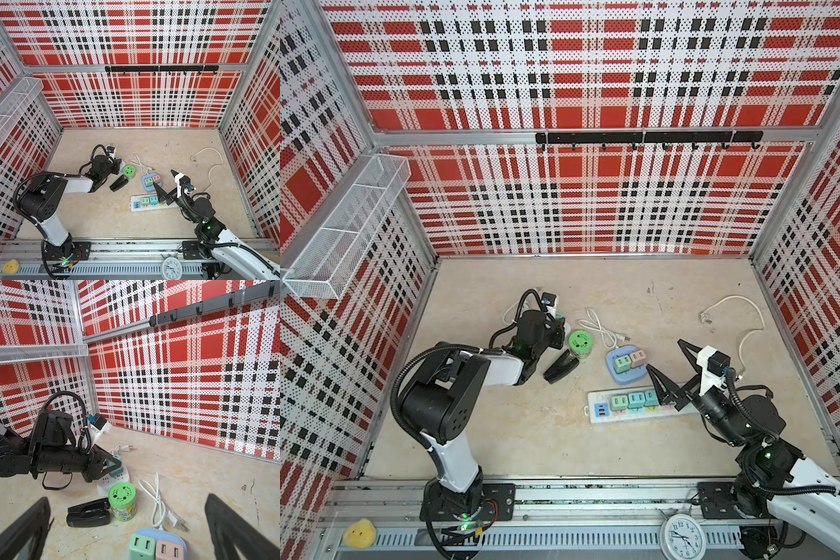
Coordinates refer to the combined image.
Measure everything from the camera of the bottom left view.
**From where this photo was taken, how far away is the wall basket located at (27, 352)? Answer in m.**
0.646 m

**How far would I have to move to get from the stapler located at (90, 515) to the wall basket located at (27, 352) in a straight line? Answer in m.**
0.631 m

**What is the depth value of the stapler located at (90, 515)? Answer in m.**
0.361 m

